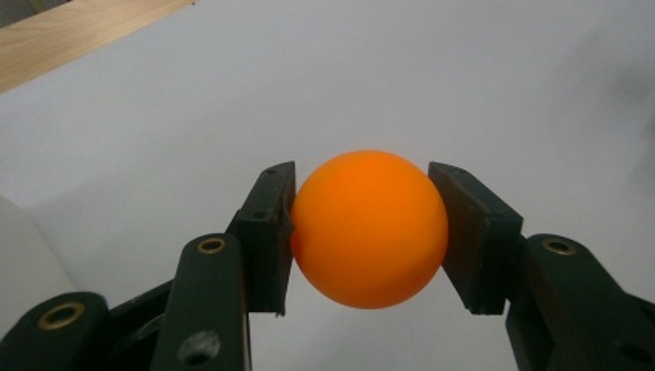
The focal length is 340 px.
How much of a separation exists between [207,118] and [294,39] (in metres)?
0.11

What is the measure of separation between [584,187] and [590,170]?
19 mm

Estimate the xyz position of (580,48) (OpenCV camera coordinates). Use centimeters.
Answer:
(24.9, -13.3, 32.4)

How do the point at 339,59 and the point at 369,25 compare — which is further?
the point at 369,25

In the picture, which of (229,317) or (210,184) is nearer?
(229,317)

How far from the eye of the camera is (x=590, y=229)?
232mm

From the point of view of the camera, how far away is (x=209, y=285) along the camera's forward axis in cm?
6.0

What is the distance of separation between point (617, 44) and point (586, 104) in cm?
10.2

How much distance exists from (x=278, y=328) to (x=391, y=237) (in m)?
0.14

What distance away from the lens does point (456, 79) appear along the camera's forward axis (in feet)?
0.96

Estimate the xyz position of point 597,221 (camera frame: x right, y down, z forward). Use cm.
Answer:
(19.3, 2.6, 23.6)

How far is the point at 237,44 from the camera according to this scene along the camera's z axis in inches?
11.49

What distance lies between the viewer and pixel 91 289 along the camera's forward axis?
7.52 inches

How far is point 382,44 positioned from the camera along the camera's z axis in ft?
1.00

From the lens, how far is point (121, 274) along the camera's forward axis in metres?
0.20

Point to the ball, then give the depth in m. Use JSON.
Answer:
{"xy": [369, 229], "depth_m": 0.078}

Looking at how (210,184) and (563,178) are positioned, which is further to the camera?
(563,178)

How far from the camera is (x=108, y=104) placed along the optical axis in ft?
0.83
